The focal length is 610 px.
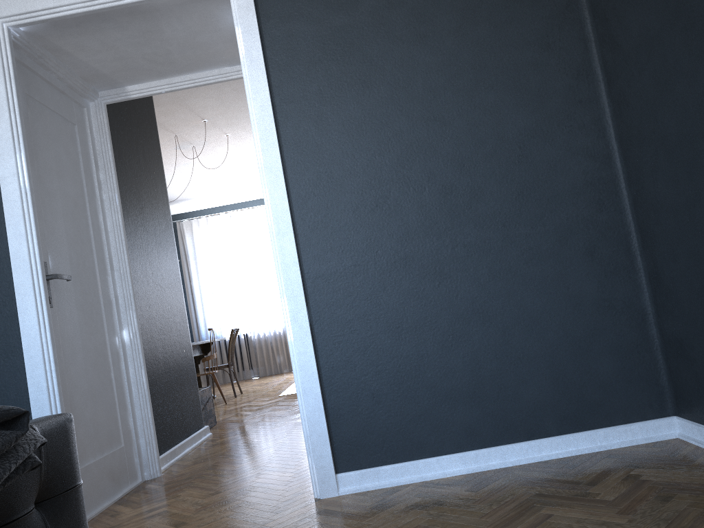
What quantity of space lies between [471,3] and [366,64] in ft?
1.67

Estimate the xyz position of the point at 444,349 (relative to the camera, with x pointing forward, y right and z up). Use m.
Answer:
(2.46, 0.37, -0.31)

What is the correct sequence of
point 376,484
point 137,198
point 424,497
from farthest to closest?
point 137,198 → point 376,484 → point 424,497

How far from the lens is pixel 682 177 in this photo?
2045mm

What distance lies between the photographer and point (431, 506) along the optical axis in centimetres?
209

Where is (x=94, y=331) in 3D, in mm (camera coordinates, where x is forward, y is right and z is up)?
(3137, -1325, -295)

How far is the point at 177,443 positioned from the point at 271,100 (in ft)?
7.94

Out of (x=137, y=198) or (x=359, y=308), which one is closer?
(x=359, y=308)

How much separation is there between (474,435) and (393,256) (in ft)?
2.57

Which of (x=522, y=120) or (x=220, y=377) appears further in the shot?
(x=220, y=377)

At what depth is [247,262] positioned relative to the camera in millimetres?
10084

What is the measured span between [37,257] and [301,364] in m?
1.20

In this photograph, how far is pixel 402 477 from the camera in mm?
2416

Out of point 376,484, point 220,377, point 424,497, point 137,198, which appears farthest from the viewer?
point 220,377

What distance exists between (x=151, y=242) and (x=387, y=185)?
7.28 ft

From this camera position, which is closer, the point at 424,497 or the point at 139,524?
the point at 424,497

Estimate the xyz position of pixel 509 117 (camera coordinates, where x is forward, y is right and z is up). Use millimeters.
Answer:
(2511, 650, 642)

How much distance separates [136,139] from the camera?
420cm

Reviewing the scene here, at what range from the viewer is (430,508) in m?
2.07

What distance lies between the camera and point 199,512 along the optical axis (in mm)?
2527

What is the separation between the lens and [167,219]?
15.0 feet

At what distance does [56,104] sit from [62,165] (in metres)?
0.32

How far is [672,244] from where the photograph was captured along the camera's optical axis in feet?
7.18
